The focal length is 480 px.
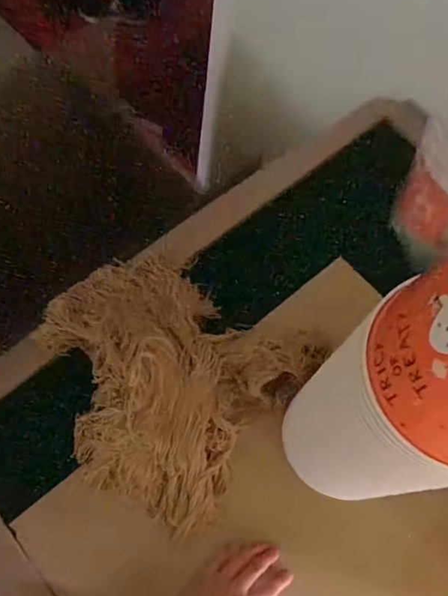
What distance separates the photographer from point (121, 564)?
0.521 metres

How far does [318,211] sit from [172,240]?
0.703ft

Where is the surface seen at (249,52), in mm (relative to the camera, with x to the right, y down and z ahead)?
(47, -522, 1167)

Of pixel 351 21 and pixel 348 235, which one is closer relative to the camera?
pixel 348 235

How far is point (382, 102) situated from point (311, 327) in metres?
0.462

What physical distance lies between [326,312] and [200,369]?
0.647 feet

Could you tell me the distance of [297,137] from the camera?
127.0 centimetres

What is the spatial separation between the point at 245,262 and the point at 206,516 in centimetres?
36.1

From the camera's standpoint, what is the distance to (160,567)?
0.517 metres

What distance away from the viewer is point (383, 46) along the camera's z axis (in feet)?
3.989

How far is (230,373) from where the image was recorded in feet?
1.985

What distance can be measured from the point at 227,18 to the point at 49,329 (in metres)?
0.836

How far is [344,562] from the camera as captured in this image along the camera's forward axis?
0.603 m

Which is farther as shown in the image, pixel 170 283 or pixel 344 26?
pixel 344 26

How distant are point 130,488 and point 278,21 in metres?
1.038

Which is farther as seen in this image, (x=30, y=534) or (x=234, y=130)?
(x=234, y=130)

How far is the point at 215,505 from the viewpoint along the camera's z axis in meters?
0.555

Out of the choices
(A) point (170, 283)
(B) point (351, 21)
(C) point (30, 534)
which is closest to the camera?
(C) point (30, 534)

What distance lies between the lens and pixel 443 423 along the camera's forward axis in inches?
12.46

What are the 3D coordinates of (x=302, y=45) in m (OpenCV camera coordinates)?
(0.164, -0.541, 1.195)

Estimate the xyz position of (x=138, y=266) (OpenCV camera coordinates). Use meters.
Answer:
(-0.123, -0.042, 0.689)

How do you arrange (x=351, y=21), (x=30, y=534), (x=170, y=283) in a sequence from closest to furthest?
1. (x=30, y=534)
2. (x=170, y=283)
3. (x=351, y=21)

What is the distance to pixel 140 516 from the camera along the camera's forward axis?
1.773 ft
